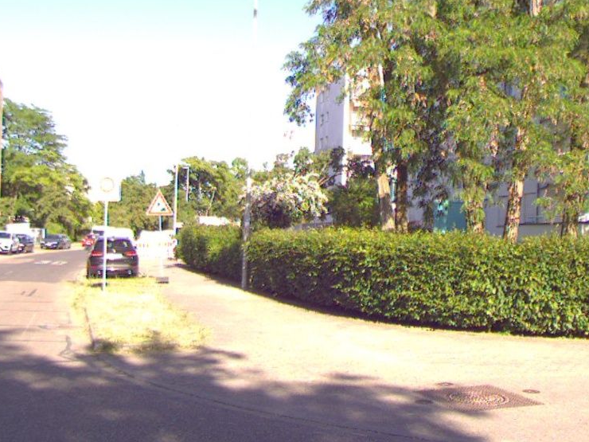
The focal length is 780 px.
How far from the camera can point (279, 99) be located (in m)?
18.3

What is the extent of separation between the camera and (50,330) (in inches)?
508

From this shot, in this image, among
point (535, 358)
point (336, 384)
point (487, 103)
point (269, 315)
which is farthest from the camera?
point (487, 103)

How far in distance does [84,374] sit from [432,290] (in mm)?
6330

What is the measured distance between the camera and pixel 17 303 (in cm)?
1736

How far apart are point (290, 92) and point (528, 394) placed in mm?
11575

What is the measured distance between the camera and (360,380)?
8.83 meters

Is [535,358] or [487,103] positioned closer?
[535,358]

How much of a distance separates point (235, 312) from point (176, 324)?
2407mm

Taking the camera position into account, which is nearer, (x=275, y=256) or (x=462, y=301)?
(x=462, y=301)

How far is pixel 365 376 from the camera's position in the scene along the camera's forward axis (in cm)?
904

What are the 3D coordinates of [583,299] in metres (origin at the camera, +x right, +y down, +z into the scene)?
(4.57, 1.20, 12.25)

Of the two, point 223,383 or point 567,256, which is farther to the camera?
point 567,256

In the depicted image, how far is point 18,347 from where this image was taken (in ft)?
35.7

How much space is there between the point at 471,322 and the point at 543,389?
504 cm

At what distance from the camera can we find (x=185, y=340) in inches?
461

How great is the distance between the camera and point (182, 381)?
28.7ft

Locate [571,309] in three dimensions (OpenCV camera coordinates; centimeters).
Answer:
(439, 134, 1225)

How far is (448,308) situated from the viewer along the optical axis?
515 inches

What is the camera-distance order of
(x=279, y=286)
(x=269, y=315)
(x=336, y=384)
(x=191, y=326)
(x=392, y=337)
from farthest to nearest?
(x=279, y=286) > (x=269, y=315) > (x=191, y=326) > (x=392, y=337) > (x=336, y=384)

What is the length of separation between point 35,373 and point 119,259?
1981 cm

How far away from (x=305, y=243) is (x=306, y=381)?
8419 mm

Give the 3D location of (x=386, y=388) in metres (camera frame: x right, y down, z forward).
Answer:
(1.00, 1.74, 8.40)
